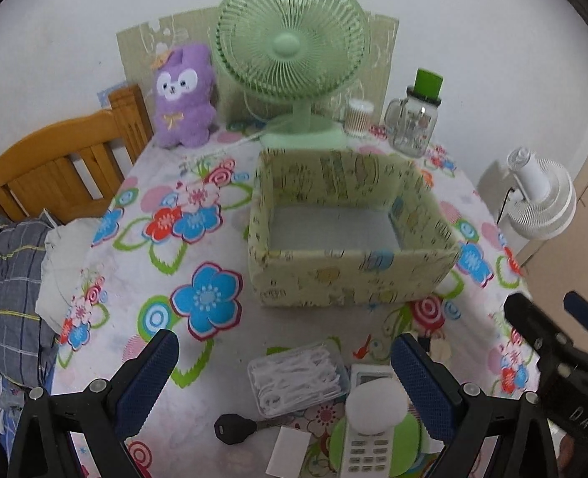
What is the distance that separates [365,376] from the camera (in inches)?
7.83

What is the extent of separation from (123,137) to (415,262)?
2.100ft

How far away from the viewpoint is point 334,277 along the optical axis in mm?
206

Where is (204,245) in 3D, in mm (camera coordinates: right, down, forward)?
(-115, 8, 314)

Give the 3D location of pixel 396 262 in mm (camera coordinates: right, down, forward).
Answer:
(84, 18, 197)

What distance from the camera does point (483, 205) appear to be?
40.6 centimetres

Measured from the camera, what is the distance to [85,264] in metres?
0.285

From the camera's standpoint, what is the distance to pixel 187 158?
44.4cm

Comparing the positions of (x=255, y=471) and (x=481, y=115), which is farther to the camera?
(x=481, y=115)

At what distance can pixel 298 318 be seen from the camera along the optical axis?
259mm

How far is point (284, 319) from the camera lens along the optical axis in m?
0.258

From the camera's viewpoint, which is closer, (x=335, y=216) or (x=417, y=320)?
(x=417, y=320)

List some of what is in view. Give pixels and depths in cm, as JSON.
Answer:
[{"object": "empty cloth-covered storage box", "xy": [347, 275], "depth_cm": 20.6}, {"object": "white remote", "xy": [366, 454], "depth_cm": 15.0}, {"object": "purple plush", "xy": [185, 96], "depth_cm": 39.5}, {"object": "green desk fan", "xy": [289, 51], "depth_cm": 25.8}, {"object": "black car key", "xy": [235, 427], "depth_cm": 18.0}, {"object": "white oval case", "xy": [376, 404], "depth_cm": 16.6}]

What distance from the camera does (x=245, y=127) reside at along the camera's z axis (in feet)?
1.708

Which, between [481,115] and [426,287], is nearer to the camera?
[426,287]

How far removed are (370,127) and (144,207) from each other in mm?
509

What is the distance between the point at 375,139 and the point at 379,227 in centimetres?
27.8

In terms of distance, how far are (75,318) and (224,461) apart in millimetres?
257
